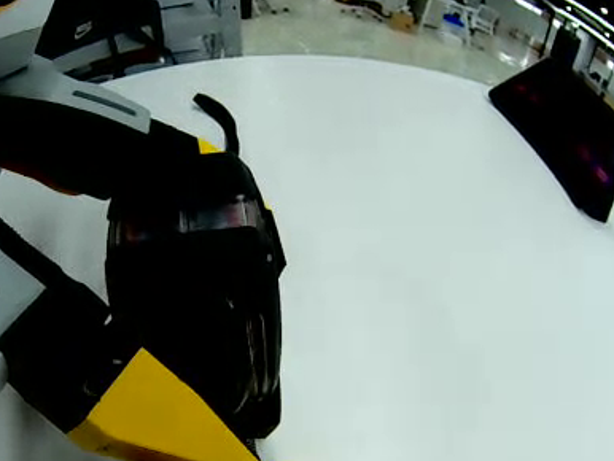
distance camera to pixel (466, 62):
2.970 m
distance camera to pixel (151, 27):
0.711 m
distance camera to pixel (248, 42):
2.550 m
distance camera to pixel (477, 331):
0.166 m
